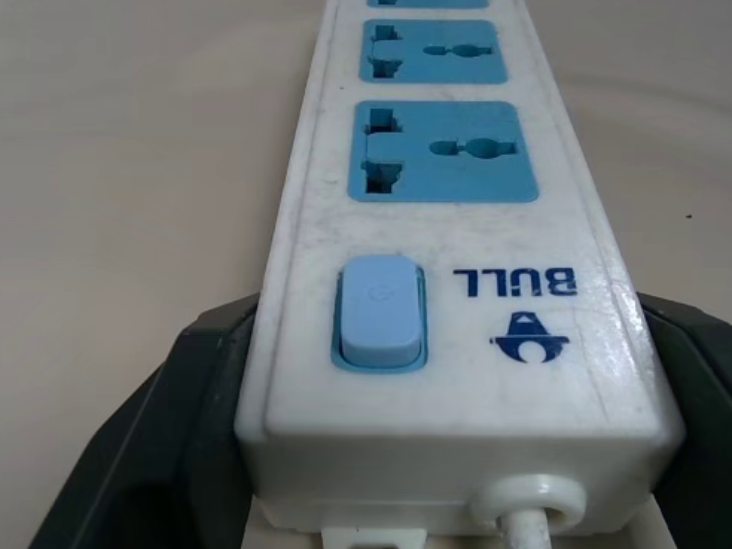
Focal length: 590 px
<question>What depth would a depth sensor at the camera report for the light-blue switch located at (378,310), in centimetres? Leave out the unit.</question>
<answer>7.8</answer>
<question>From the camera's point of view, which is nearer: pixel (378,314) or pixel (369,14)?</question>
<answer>pixel (378,314)</answer>
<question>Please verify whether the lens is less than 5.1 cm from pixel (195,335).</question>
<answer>Nope</answer>
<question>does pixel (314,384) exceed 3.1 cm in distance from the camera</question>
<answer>Yep</answer>
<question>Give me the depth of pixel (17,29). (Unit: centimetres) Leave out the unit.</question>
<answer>24.4</answer>
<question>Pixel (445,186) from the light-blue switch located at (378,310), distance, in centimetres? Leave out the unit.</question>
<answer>3.3</answer>
